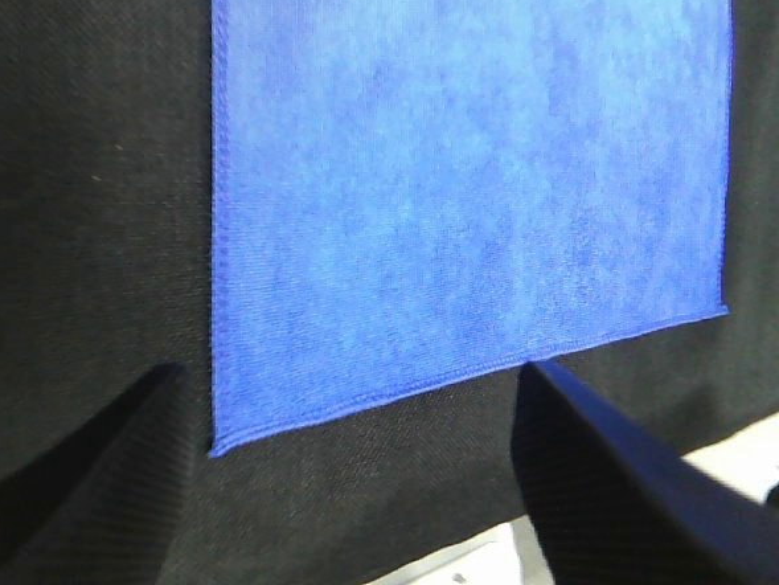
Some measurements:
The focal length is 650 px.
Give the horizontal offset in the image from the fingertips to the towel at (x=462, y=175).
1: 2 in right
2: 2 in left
1
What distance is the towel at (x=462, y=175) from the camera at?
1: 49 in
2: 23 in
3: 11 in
3
